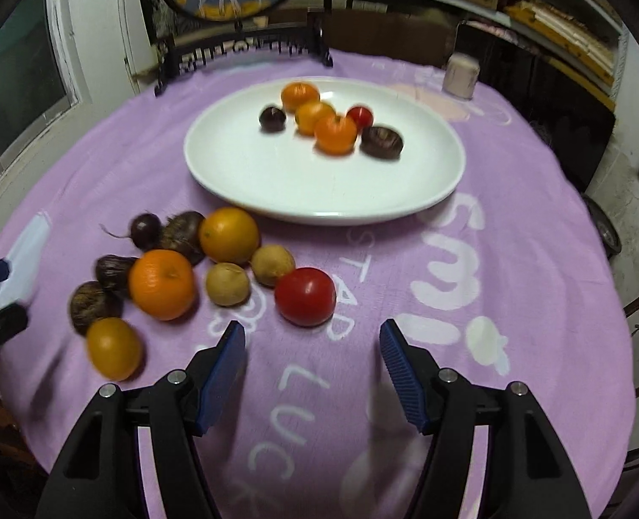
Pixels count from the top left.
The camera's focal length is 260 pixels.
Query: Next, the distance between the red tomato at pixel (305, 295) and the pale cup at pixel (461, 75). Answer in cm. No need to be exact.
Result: 50 cm
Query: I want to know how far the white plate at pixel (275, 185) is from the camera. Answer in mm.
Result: 198 mm
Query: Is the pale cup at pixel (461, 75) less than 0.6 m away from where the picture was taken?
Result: Yes
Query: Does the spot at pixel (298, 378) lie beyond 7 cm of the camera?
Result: Yes
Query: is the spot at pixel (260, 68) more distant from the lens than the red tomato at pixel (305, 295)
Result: Yes
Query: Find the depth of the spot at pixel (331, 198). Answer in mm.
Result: 190 mm
